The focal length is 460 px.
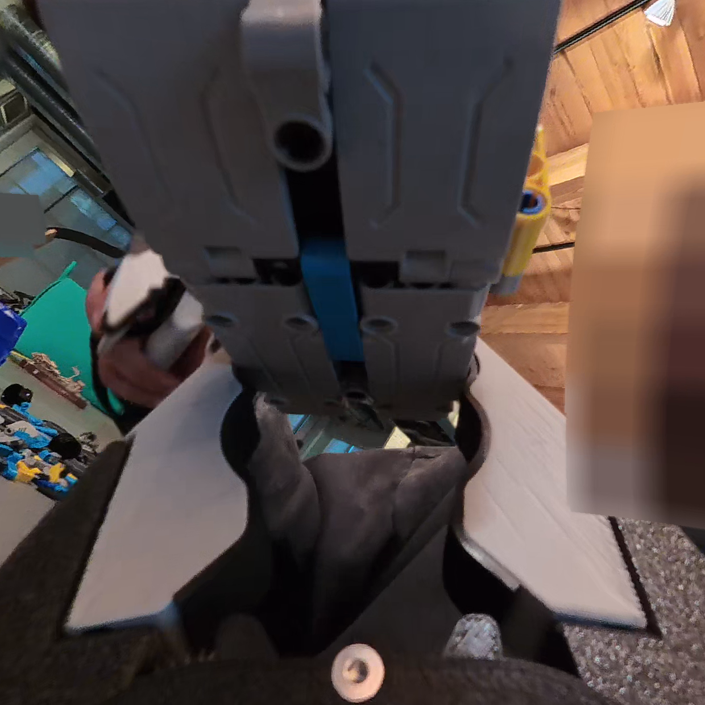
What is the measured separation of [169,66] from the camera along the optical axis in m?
0.058

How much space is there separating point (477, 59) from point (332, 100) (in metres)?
0.017

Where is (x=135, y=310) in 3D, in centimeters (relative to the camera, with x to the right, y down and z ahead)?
(-10.2, -1.9, 22.2)

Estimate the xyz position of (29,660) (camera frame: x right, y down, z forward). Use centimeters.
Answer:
(-3.9, 3.8, 5.5)

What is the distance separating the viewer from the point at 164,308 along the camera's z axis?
26.4 centimetres

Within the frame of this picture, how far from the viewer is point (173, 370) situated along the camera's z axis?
0.286 meters

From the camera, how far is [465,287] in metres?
0.080

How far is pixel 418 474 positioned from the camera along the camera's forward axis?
0.467 metres

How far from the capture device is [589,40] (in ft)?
7.728

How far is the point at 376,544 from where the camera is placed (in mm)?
438

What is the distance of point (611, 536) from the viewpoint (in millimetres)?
69

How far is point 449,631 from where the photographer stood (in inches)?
13.34

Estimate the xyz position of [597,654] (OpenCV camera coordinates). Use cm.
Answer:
(3.1, 3.8, 5.4)
